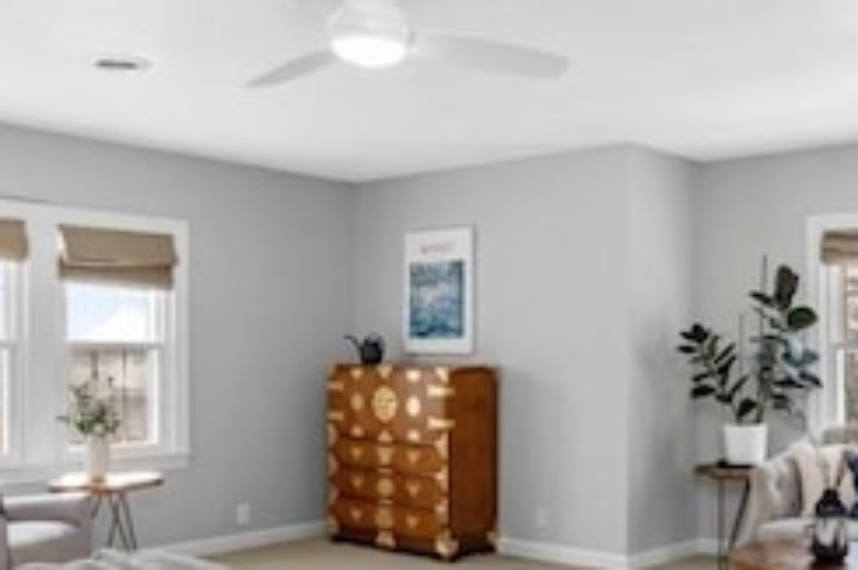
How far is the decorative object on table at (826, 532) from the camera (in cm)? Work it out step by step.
Edges: (832, 486), (827, 568)
Actual size: about 31.6 cm
Size in the image = sqrt((832 - 827)^2 + (568 - 486)^2) = 82 px
Focal length: about 1110 px
Depth = focal length * actual size / size in the image = 1110 * 31.6 / 82 = 427.8 cm
